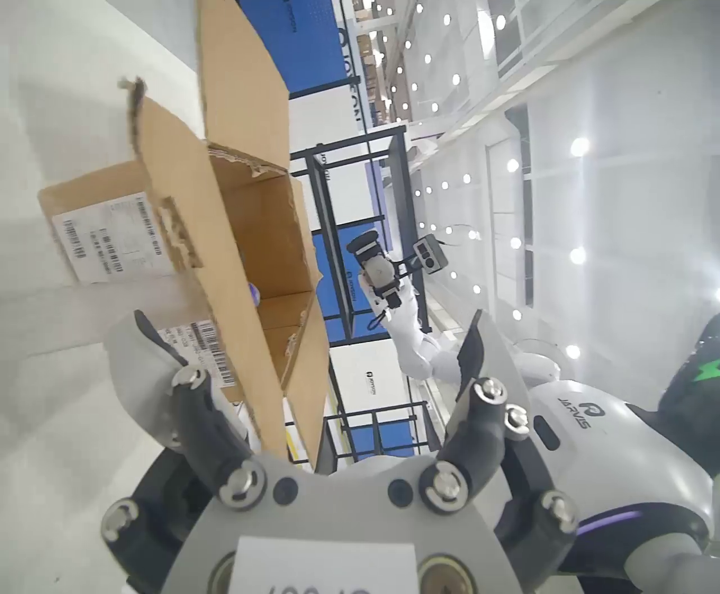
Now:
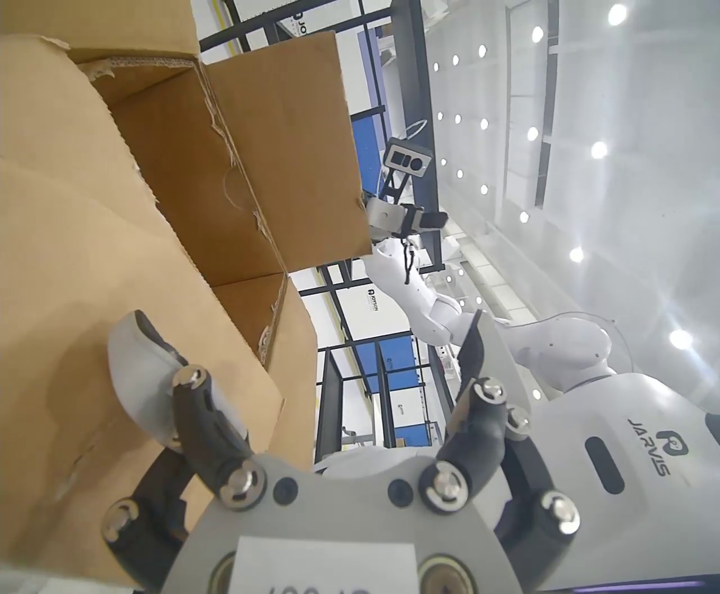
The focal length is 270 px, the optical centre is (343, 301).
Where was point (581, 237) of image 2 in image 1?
[574, 334]
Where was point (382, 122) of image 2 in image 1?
[382, 227]
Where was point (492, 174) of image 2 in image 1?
[483, 276]
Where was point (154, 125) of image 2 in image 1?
[256, 199]
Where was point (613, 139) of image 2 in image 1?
[590, 245]
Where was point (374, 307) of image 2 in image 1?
[372, 390]
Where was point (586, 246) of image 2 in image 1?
[580, 341]
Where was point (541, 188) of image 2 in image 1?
[529, 289]
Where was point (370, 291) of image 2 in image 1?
[368, 373]
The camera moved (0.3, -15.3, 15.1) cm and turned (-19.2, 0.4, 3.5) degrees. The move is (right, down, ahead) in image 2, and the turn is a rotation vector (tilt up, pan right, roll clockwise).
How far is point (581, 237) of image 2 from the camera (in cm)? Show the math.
Same point in image 1: (574, 334)
Lens distortion: too large to triangulate
Estimated depth ≈ 446.9 cm
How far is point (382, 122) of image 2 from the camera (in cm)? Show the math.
Same point in image 1: (382, 227)
Lens distortion: small
Corrected for the turn = (382, 227) rotated by (19.2, -0.4, -3.5) degrees = (378, 113)
Disparity in y = 113 - 122 = -9 px, too small to triangulate
Estimated depth ≈ 256.8 cm
